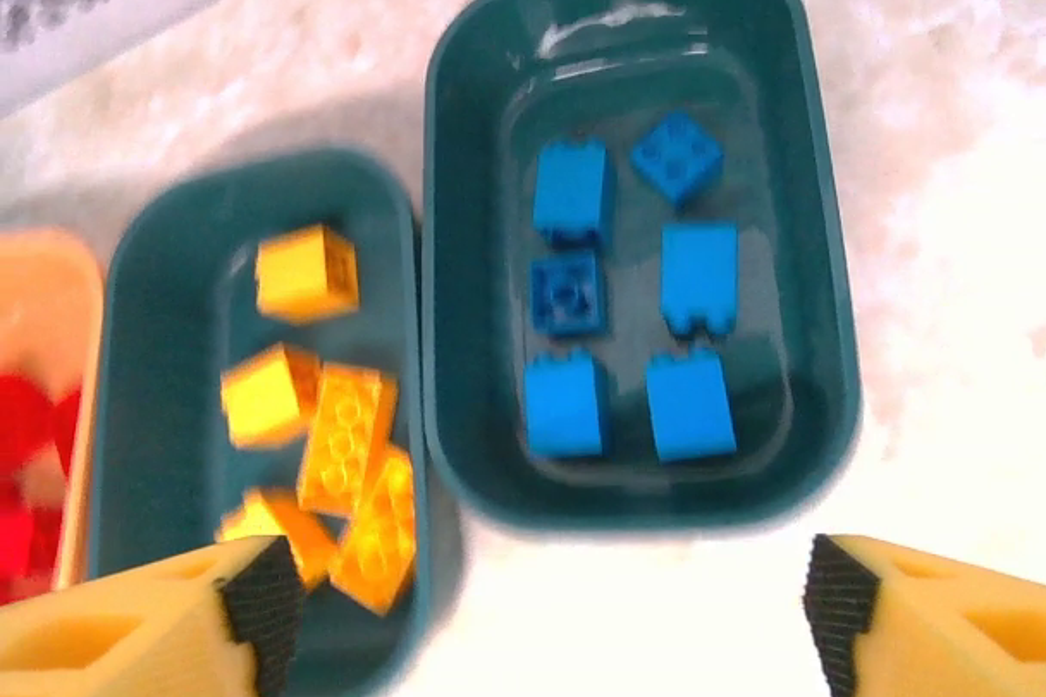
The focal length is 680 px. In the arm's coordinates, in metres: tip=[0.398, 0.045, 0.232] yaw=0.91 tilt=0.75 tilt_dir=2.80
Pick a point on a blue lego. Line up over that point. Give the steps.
Blue lego: pixel (685, 388)
Going straight down, the gripper lands at: (675, 518)
Offset right in the image ~ 0.004 m
Offset up in the image ~ 0.051 m
Image right, in the arm's axes = (cos(yaw), sin(yaw)) = (cos(0.91), sin(0.91)) = (0.614, 0.790)
Image up, in the arm's axes = (-sin(yaw), cos(yaw)) = (-0.790, 0.614)
Move = offset right * image right + offset up * image up = 0.004 * (0.614, 0.790) + 0.051 * (-0.790, 0.614) = (-0.038, 0.034) m
New position = tip + move = (0.398, 0.045) + (-0.038, 0.034) = (0.360, 0.079) m
Length of the move = sqrt((-0.038)**2 + 0.034**2) = 0.051 m
Lined up already (within 0.02 m)? 0.051 >= 0.02, so no
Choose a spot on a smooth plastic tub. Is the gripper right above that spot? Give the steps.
Smooth plastic tub: pixel (590, 49)
Going straight down, the gripper lands at: (675, 518)
Offset right in the image ~ -0.035 m
Offset up in the image ~ 0.225 m
Image right, in the arm's axes = (cos(yaw), sin(yaw)) = (cos(0.91), sin(0.91)) = (0.614, 0.790)
Image up, in the arm's axes = (-sin(yaw), cos(yaw)) = (-0.790, 0.614)
Move = offset right * image right + offset up * image up = -0.035 * (0.614, 0.790) + 0.225 * (-0.790, 0.614) = (-0.199, 0.110) m
New position = tip + move = (0.398, 0.045) + (-0.199, 0.110) = (0.199, 0.155) m
Length of the move = sqrt((-0.199)**2 + 0.110**2) = 0.227 m
Lined up (within 0.02 m)? 0.227 >= 0.02, so no
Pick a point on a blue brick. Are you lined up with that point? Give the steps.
Blue brick: pixel (697, 250)
Going straight down, the gripper lands at: (675, 518)
Offset right in the image ~ 0.012 m
Offset up in the image ~ 0.110 m
Image right, in the arm's axes = (cos(yaw), sin(yaw)) = (cos(0.91), sin(0.91)) = (0.614, 0.790)
Image up, in the arm's axes = (-sin(yaw), cos(yaw)) = (-0.790, 0.614)
Move = offset right * image right + offset up * image up = 0.012 * (0.614, 0.790) + 0.110 * (-0.790, 0.614) = (-0.080, 0.077) m
New position = tip + move = (0.398, 0.045) + (-0.080, 0.077) = (0.318, 0.122) m
Length of the move = sqrt((-0.080)**2 + 0.077**2) = 0.111 m
Lined up (within 0.02 m)? 0.111 >= 0.02, so no
